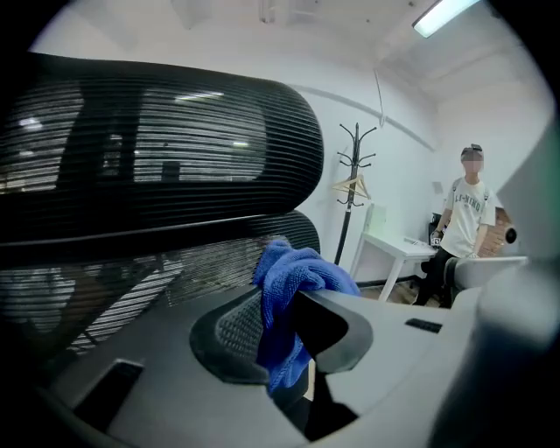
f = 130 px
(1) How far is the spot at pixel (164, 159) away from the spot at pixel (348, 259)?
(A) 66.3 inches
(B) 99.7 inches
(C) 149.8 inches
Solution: (A)
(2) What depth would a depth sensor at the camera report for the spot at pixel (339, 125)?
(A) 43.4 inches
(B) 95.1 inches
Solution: (A)
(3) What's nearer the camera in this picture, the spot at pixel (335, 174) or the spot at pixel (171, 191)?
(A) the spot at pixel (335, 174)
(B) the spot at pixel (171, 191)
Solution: (B)
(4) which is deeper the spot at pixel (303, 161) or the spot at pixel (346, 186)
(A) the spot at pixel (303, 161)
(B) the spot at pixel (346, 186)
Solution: (B)
